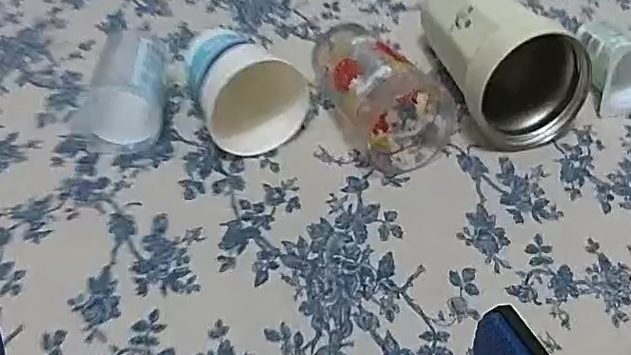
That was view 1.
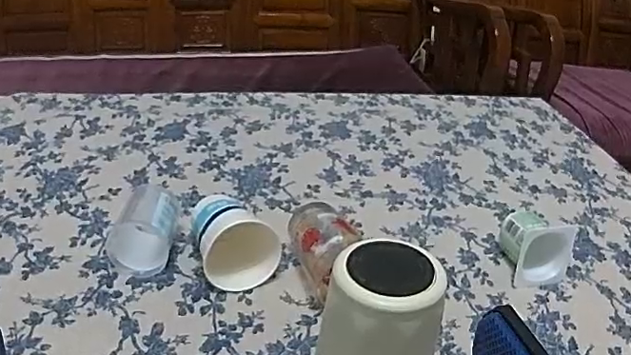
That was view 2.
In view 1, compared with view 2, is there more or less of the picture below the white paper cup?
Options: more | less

more

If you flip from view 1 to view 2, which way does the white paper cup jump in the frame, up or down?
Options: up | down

down

